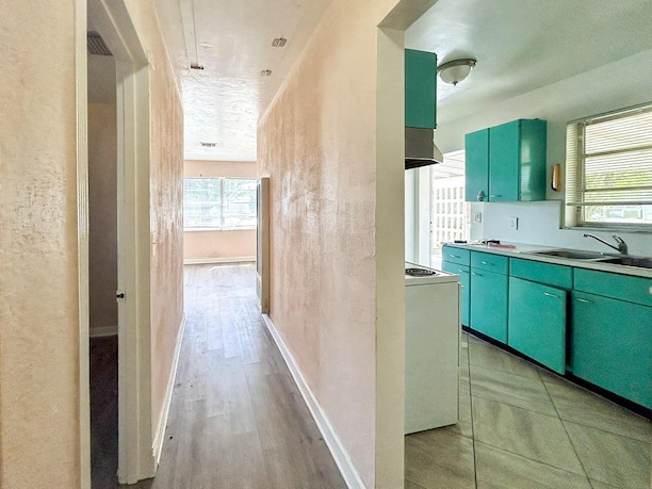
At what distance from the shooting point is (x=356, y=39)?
1.71 m

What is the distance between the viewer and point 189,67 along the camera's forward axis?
297 centimetres

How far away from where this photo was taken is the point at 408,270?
2.47 metres

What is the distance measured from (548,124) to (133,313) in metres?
3.75

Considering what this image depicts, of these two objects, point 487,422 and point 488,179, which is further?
point 488,179

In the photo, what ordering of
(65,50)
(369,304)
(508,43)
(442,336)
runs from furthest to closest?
(508,43) → (442,336) → (369,304) → (65,50)

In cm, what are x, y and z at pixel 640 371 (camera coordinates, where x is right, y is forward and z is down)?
(195, 229, 79)

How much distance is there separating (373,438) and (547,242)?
2866 millimetres

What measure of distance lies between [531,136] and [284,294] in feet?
8.92

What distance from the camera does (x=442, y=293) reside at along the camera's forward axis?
2.17m

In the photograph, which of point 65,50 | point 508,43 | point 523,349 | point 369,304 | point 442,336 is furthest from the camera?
point 523,349

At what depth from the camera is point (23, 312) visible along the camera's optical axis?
2.19 ft

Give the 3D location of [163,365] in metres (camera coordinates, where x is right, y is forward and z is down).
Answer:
(-1.04, 2.38, 0.78)

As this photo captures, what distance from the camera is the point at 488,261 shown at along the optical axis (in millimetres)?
3513

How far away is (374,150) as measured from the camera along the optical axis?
1527 millimetres

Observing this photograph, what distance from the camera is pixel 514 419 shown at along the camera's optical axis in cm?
229

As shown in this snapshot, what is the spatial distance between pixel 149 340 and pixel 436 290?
1.56 m

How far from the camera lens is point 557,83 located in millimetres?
3383

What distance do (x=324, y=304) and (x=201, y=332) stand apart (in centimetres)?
227

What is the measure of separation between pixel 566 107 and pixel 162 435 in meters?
4.04

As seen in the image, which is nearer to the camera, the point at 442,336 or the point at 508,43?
the point at 442,336

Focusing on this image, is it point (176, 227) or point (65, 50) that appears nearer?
point (65, 50)

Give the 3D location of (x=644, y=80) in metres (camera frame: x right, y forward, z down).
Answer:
(2.35, 2.75, -1.21)
